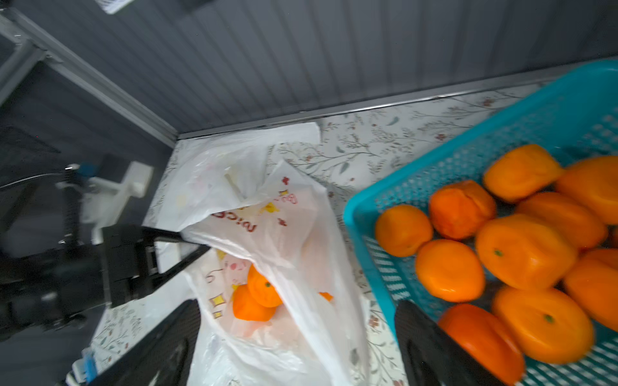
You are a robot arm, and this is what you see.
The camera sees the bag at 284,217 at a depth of 34.6 centimeters.
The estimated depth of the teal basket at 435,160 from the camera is 27.8 centimeters.
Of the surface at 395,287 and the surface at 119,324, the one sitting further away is the surface at 119,324.
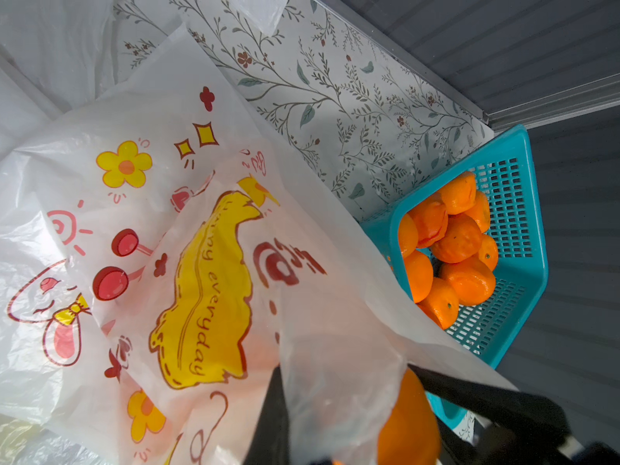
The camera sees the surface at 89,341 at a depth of 17.6 centimeters.
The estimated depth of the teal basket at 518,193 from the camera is 46.5 centimeters.
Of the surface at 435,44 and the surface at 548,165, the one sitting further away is the surface at 548,165.
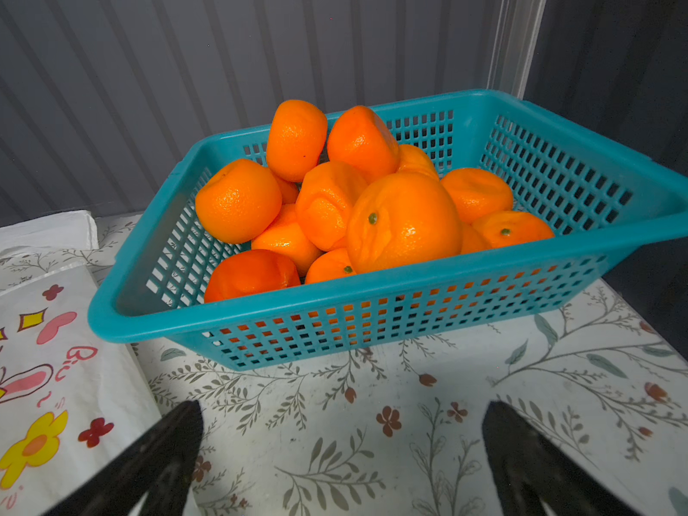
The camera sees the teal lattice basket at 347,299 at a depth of 14.2 centimeters.
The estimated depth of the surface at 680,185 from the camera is 16.5 centimeters.
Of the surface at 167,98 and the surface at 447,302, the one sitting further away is the surface at 167,98.
